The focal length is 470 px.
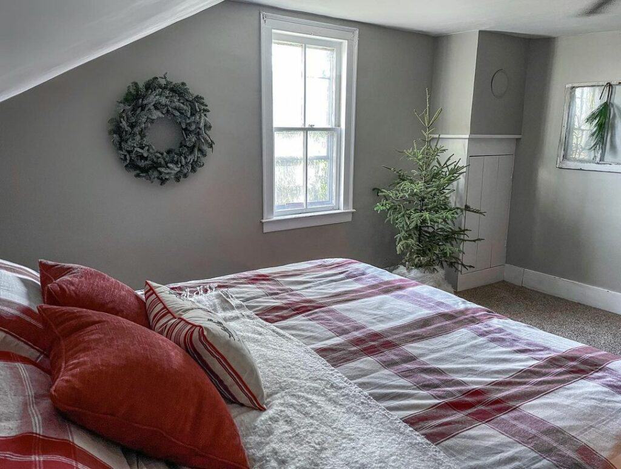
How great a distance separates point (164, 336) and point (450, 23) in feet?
11.1

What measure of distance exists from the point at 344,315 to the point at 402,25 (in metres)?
2.87

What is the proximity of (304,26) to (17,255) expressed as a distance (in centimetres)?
248

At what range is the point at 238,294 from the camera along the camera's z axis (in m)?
2.04

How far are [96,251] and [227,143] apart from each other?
1.14 metres

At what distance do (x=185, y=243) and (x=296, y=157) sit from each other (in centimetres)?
111

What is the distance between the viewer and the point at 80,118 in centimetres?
281

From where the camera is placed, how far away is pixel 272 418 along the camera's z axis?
1203 mm

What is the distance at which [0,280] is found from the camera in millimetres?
1378

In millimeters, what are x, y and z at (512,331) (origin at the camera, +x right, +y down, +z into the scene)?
(761, 364, 1754)

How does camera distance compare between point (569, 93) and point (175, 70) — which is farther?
point (569, 93)

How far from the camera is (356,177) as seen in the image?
4027 mm

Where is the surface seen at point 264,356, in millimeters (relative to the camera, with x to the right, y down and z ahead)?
(-149, 392, 1496)

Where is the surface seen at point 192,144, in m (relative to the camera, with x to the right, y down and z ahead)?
(-0.78, -0.60, 3.09)

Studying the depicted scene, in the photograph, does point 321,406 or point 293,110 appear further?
point 293,110

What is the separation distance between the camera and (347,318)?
6.03 feet

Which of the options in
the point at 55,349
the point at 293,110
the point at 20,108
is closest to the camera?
the point at 55,349

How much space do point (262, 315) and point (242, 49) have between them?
217 centimetres

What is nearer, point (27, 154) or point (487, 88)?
point (27, 154)

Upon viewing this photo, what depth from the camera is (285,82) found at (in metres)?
3.54

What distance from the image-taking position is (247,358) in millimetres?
1258

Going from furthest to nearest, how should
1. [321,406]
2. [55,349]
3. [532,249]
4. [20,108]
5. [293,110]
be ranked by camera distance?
1. [532,249]
2. [293,110]
3. [20,108]
4. [321,406]
5. [55,349]

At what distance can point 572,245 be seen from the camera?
4.11 m
